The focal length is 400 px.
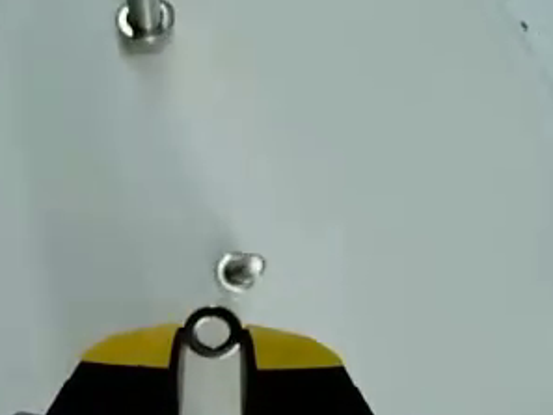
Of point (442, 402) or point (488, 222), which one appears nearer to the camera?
point (442, 402)

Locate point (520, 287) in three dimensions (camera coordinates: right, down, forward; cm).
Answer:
(17.8, 6.2, 24.4)

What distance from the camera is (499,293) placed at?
0.782 ft

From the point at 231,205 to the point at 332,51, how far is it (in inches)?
4.97

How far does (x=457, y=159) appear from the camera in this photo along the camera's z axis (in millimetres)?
252

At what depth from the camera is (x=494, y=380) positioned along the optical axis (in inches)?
8.82

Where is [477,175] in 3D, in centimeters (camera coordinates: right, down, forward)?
(14.3, -1.8, 25.4)

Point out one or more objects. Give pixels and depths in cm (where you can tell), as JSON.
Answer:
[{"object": "small washer", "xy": [215, 337]}, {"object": "small bolt", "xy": [239, 270], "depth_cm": 20.4}]

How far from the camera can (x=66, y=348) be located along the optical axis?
17.5 cm

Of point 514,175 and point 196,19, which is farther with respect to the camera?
point 514,175

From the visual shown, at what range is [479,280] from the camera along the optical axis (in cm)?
23.6

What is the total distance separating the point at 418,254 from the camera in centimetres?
23.0

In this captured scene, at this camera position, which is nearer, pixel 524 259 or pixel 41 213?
pixel 41 213

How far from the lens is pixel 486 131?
26.6 centimetres

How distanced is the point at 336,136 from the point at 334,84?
3.6cm

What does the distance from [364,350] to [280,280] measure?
0.210ft

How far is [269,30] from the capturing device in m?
0.24

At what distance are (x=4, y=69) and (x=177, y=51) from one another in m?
0.12
